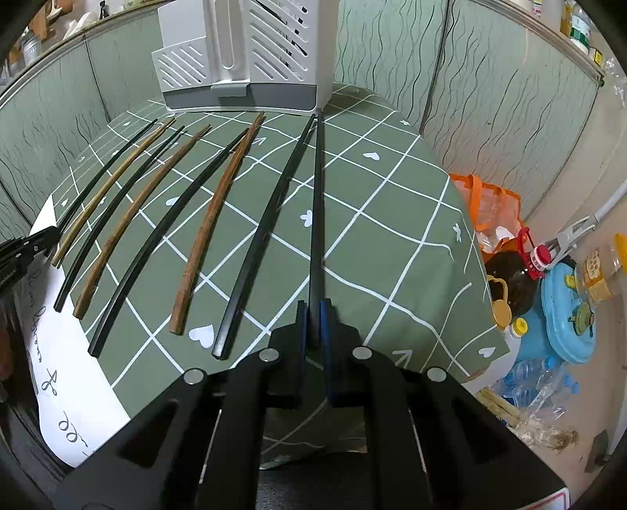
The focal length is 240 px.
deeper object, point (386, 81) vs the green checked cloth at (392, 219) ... point (386, 81)
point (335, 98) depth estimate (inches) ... 11
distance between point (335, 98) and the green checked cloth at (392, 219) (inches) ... 9
